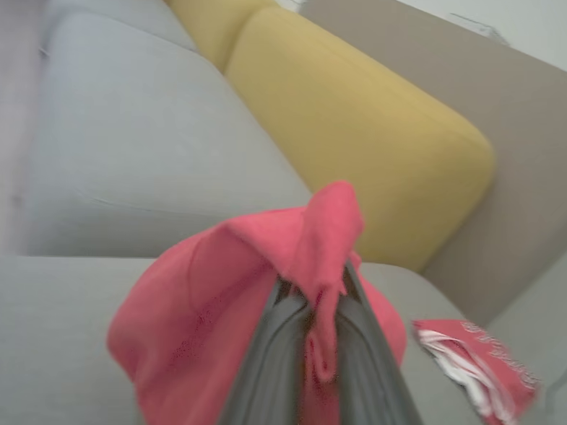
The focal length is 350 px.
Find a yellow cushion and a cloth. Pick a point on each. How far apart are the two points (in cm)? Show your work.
Yellow cushion: at (362, 130), depth ≈ 87.6 cm
Cloth: at (471, 356), depth ≈ 54.5 cm
Offset in the image plane ≈ 45.2 cm
Depth offset = 87.6 − 54.5 = 33.1 cm
Straight-line distance = √(offset in the image plane² + depth offset²) = √(45.2² + 33.1²) = 56.0 cm
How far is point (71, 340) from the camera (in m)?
0.300
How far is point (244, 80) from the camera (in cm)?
138.9
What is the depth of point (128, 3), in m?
1.633
